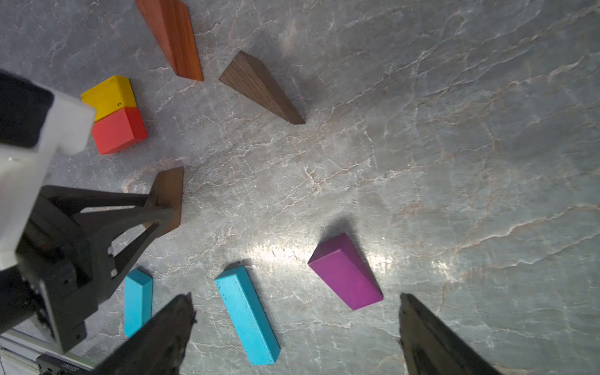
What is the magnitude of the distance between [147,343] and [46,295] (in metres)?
0.100

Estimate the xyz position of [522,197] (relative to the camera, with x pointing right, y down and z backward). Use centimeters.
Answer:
(13.9, 0.6, -15.0)

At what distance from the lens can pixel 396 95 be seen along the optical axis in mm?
158

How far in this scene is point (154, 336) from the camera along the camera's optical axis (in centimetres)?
7.2

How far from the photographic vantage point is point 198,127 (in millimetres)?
210

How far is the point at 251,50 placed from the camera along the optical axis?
18.1cm

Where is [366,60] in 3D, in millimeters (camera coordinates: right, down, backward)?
(46, -82, -158)

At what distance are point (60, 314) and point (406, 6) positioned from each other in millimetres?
264

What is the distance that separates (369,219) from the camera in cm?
18.1

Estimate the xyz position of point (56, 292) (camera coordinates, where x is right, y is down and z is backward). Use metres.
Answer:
(-0.131, 0.053, -0.120)

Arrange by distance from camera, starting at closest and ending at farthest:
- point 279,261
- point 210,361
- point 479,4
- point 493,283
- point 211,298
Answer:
point 479,4 → point 493,283 → point 279,261 → point 211,298 → point 210,361

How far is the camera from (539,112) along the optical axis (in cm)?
13.8

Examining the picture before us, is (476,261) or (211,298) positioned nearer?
(476,261)

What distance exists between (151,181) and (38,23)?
219 millimetres

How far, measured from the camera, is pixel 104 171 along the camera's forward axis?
0.858ft

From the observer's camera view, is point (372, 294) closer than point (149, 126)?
Yes

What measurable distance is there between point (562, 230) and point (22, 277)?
1.037 feet

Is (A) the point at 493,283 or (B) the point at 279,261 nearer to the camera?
(A) the point at 493,283

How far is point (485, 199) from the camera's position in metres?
0.156

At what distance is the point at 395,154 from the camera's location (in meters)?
0.166

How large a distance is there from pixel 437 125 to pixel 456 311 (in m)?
0.128

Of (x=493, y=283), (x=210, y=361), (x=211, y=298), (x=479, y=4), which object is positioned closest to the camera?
(x=479, y=4)

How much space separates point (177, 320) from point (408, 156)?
0.522ft
